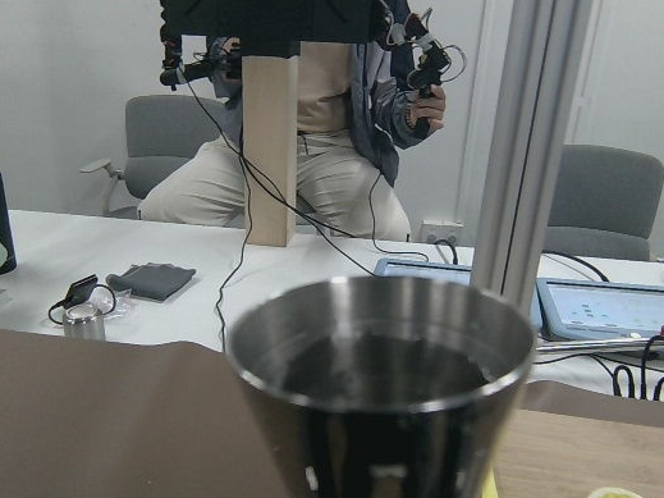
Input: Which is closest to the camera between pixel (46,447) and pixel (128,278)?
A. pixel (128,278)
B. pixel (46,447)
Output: B.
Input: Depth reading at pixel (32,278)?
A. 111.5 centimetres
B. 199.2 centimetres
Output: A.
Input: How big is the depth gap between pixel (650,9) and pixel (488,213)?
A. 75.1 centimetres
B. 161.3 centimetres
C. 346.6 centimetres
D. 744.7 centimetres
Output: B.
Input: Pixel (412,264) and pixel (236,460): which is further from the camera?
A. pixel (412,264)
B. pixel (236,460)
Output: A.
